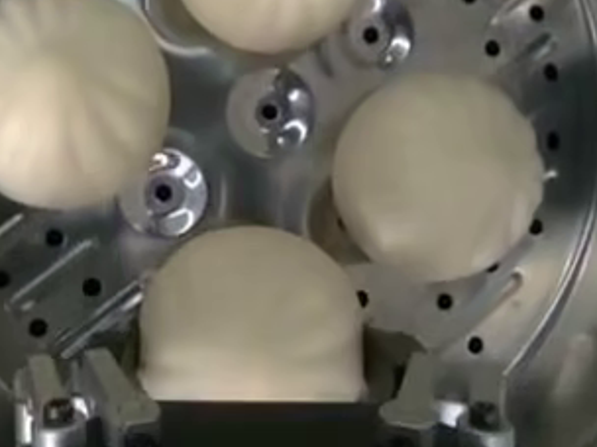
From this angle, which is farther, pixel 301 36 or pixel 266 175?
pixel 266 175

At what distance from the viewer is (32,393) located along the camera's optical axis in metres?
0.156

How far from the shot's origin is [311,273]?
0.751 feet

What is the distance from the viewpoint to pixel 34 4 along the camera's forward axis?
0.186m

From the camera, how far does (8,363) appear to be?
0.224 metres

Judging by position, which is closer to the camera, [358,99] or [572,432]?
[572,432]

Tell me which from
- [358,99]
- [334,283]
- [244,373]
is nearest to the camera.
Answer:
[244,373]

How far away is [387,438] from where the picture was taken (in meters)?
0.157

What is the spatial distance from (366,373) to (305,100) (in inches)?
4.04

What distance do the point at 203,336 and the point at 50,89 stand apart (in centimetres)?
9.3

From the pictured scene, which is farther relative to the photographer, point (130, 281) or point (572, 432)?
point (130, 281)

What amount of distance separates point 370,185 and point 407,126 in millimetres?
24

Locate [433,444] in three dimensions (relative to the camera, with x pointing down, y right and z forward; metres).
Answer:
(0.051, 0.031, 0.158)

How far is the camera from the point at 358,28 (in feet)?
0.828

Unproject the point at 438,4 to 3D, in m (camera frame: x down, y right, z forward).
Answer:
(-0.087, 0.055, 0.260)

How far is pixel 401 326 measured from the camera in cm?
26.1

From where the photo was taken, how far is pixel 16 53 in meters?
0.180

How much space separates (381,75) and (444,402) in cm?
13.5

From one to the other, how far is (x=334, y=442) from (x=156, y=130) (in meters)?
0.112

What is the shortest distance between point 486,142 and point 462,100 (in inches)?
0.67

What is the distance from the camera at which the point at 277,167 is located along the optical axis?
24.7cm

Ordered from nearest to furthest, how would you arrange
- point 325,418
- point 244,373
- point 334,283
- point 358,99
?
1. point 325,418
2. point 244,373
3. point 334,283
4. point 358,99

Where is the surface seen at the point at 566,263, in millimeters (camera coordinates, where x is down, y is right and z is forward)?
(15, 105, 271)
